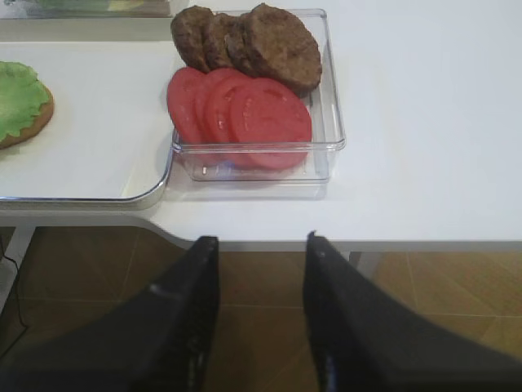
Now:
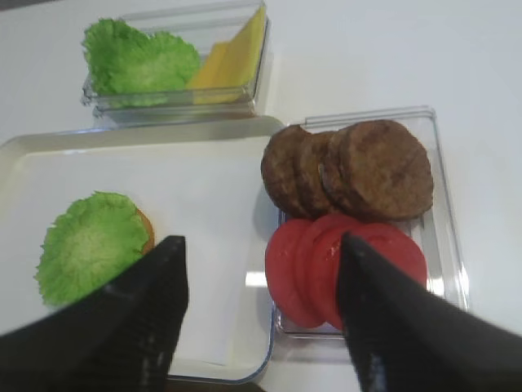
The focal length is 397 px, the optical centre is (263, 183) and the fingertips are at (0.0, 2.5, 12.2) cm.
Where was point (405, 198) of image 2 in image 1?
[298, 70]
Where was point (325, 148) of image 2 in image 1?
[232, 25]
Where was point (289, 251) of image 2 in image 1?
[191, 89]
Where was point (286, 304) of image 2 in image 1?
[184, 125]
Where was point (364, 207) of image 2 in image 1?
[262, 64]
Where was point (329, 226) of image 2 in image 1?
[231, 75]
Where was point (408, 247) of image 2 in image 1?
[298, 107]
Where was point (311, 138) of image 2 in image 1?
[220, 15]
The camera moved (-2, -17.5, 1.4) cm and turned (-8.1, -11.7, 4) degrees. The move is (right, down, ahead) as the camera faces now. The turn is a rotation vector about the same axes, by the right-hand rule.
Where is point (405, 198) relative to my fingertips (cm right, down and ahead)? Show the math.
Same point in image 1: (298, 70)
Lens distortion: small
With the camera's turn undone = (298, 70) rotated by (8.1, 11.7, -4) degrees = (376, -5)
Shift in y = -5 − 198 = -203 px
Pixels from centre = -5 − 183 = -188 px
Depth = (focal length × move down − pixels from centre × move ahead) ÷ shift = (397 × (-17.5) − (-188) × 1.4) ÷ (-203) = (-6947.5 − (-263.2)) ÷ (-203) = -6684.3 ÷ (-203) = 32.9 cm
Right of the camera = (x − centre x) × depth ÷ focal length = (405 − 263) × 32.9 ÷ 397 = 11.8 cm
Down from the camera = (y − centre y) × depth ÷ focal length = (198 − 183) × 32.9 ÷ 397 = 1.2 cm
From the fingertips = (right, down, depth) − fingertips = (11.8, 1.2, 32.9) − (0.0, 2.5, 12.2) = (11.8, -1.3, 20.7) cm
Between the fingers? no
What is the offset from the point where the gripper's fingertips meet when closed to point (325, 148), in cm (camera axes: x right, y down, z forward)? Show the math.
Same point in image 1: (232, 25)
Lens distortion: small
With the camera's turn undone = (232, 25) rotated by (8.1, 11.7, -4) degrees = (300, -45)
Shift in y = -45 − 148 = -193 px
Pixels from centre = -45 − 183 = -228 px
Depth = (focal length × move down − pixels from centre × move ahead) ÷ shift = (397 × (-17.5) − (-228) × 1.4) ÷ (-193) = (-6947.5 − (-319.2)) ÷ (-193) = -6628.3 ÷ (-193) = 34.3 cm
Right of the camera = (x − centre x) × depth ÷ focal length = (325 − 263) × 34.3 ÷ 397 = 5.4 cm
Down from the camera = (y − centre y) × depth ÷ focal length = (148 − 183) × 34.3 ÷ 397 = -3.0 cm
From the fingertips = (right, down, depth) − fingertips = (5.4, -3.0, 34.3) − (0.0, 2.5, 12.2) = (5.4, -5.5, 22.1) cm
Between the fingers? no
